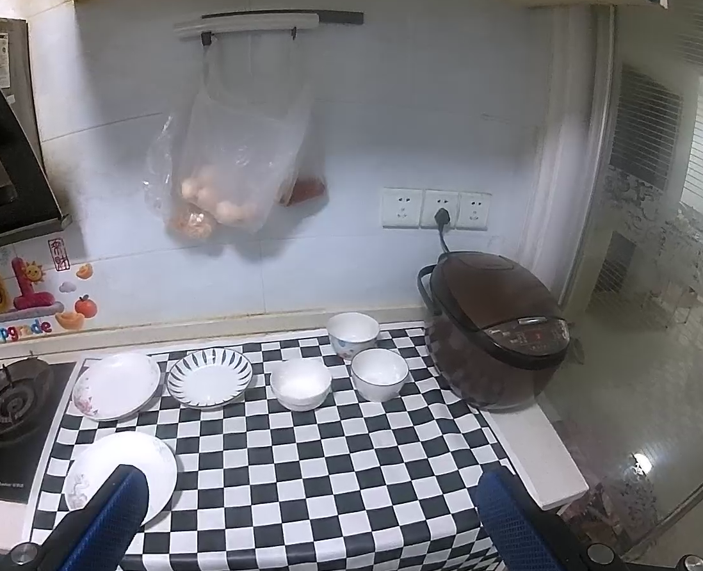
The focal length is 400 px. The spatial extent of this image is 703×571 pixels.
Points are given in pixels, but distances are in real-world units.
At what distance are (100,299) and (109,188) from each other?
0.27 m

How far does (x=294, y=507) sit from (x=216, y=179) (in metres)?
0.57

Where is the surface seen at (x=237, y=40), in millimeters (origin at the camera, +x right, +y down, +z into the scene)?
(-187, -451, 590)

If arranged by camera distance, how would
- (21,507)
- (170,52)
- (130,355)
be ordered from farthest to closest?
(130,355) → (170,52) → (21,507)

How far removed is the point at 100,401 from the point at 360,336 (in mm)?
569

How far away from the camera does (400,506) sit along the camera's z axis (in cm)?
53.0

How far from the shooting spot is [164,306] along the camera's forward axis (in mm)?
836

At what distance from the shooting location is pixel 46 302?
0.74 metres

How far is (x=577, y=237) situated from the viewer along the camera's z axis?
2.433 feet

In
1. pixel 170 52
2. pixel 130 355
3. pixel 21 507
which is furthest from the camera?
pixel 130 355

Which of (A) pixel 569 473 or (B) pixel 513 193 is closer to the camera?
(A) pixel 569 473

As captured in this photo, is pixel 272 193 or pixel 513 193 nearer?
pixel 272 193

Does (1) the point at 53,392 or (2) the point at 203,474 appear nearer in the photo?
(2) the point at 203,474

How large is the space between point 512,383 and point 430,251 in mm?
387

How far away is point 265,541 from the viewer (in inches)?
18.14

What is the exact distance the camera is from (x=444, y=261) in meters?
0.79

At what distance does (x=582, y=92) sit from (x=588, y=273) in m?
0.40

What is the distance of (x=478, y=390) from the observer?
685 mm

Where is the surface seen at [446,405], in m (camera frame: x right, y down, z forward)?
(0.191, 0.230, 0.735)

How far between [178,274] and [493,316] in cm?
64.6

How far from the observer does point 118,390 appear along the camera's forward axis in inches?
27.68

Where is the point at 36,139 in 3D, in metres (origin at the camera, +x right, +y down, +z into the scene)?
(-0.604, -0.329, 0.561)

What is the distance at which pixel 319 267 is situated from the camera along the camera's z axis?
0.88 metres
